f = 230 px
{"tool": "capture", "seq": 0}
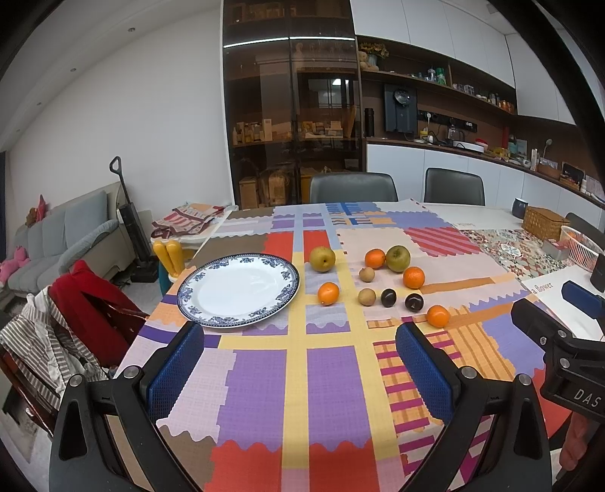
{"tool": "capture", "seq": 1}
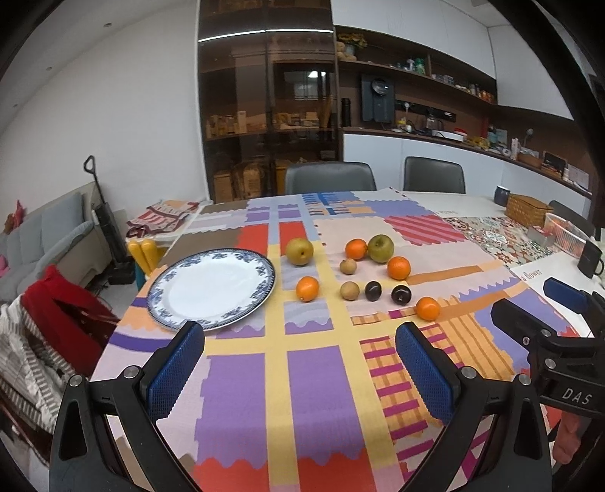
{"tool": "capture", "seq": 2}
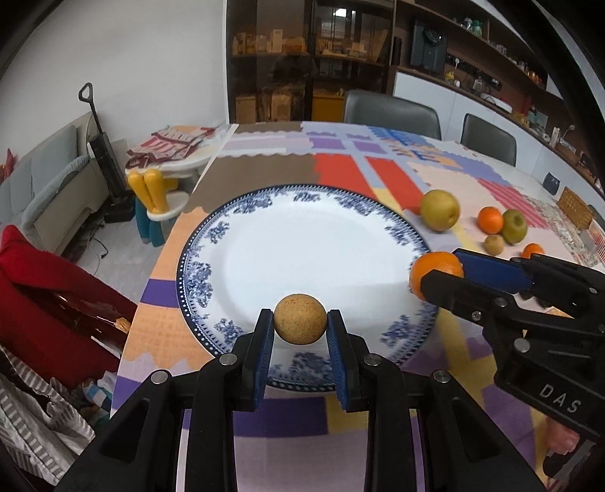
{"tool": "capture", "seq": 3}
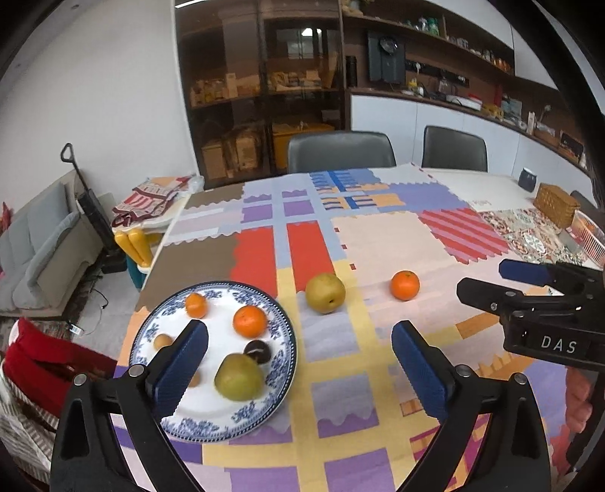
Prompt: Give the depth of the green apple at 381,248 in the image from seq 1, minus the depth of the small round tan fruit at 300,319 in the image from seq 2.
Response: 278 millimeters

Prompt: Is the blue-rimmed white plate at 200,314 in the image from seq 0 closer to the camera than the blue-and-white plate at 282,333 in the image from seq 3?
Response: nope

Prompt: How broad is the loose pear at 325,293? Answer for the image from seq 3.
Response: 48 millimeters

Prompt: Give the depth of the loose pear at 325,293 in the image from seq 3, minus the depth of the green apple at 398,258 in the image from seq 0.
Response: -136 millimeters

